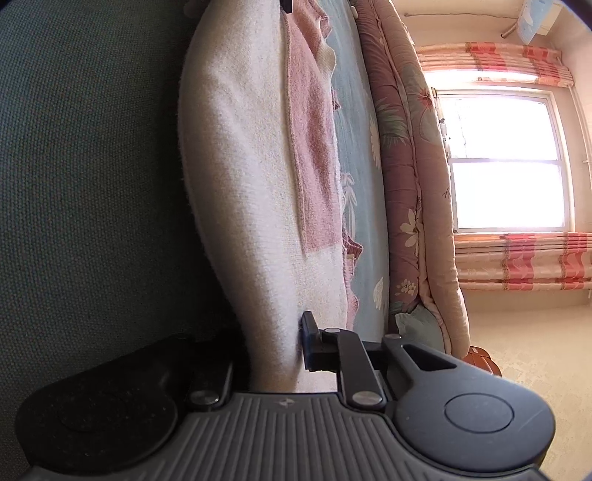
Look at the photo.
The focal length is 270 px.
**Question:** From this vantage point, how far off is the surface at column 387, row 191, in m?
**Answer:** 0.799 m

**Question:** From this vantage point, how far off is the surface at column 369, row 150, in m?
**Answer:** 0.576 m

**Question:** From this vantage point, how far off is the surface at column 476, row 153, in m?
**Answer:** 2.000 m

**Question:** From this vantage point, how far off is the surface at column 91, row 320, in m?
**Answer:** 0.076 m

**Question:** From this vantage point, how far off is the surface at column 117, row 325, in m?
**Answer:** 0.085 m

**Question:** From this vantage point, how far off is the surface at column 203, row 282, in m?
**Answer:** 0.124 m

